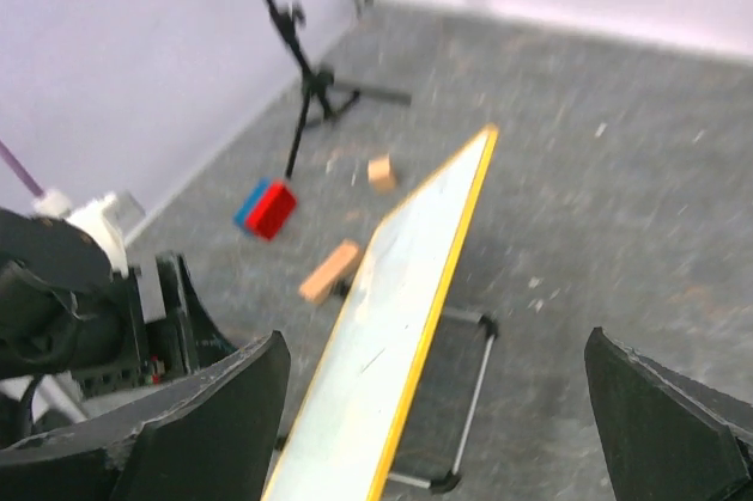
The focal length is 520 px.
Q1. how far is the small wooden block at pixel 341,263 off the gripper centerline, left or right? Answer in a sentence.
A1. The lateral shift required before the jaws line up with the small wooden block at pixel 341,263 is 103mm to the left.

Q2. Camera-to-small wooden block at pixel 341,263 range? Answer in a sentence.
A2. The small wooden block at pixel 341,263 lies at roughly 535mm from the camera.

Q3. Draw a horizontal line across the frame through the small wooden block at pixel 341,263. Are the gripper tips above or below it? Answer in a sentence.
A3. In the frame, the gripper tips are below the small wooden block at pixel 341,263.

